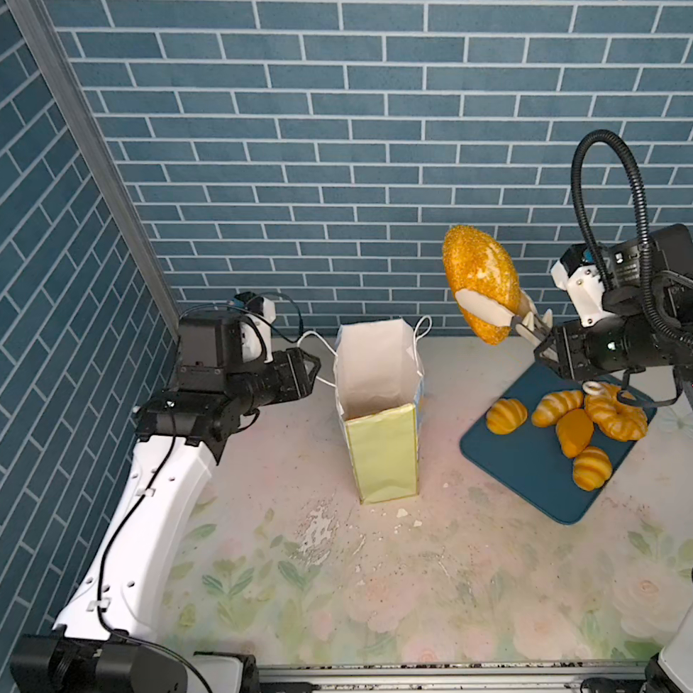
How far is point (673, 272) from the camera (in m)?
0.454
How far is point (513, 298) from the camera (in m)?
0.728
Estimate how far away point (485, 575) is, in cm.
88.7
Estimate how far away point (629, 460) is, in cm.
102.7
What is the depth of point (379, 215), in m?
1.036
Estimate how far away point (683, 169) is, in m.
0.965
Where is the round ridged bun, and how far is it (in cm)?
(506, 417), 104.7 cm
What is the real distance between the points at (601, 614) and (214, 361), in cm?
71.1
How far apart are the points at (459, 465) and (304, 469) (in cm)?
30.5
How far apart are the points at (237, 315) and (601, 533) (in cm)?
72.1
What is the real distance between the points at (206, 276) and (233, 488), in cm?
48.1
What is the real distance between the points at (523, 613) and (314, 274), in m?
0.792
